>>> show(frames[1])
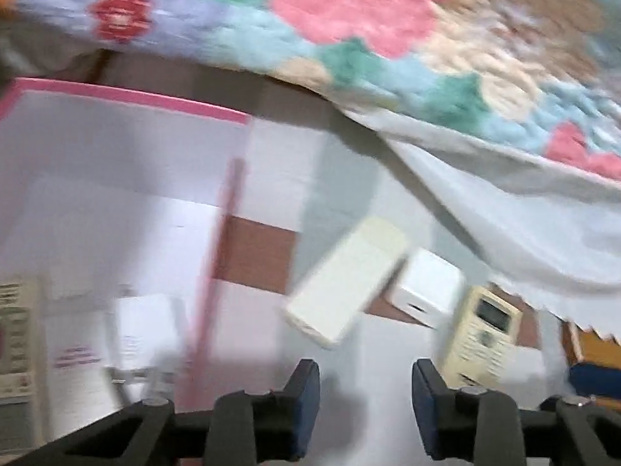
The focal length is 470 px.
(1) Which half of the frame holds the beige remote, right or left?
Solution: right
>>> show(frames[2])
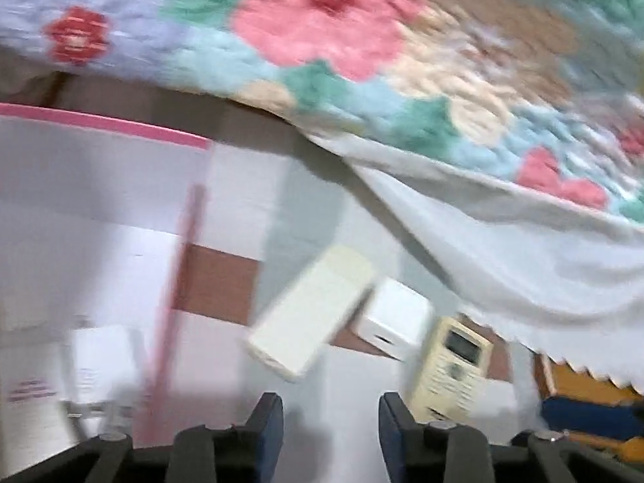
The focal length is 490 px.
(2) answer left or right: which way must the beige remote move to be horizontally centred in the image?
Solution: left
